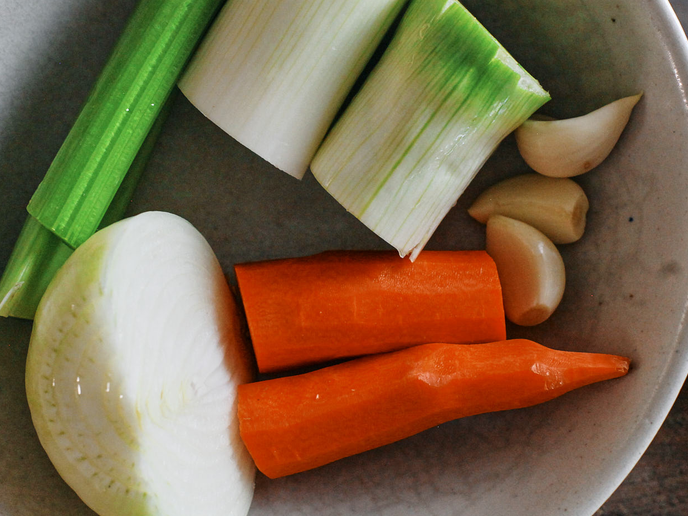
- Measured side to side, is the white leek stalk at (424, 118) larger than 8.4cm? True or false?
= False.
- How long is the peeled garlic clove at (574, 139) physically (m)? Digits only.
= 0.033
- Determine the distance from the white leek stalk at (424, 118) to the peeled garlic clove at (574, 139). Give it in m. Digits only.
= 0.039
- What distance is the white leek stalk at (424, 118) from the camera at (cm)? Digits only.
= 19.7
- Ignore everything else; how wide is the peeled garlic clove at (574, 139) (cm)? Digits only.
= 1.4
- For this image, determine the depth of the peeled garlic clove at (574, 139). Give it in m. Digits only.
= 0.202
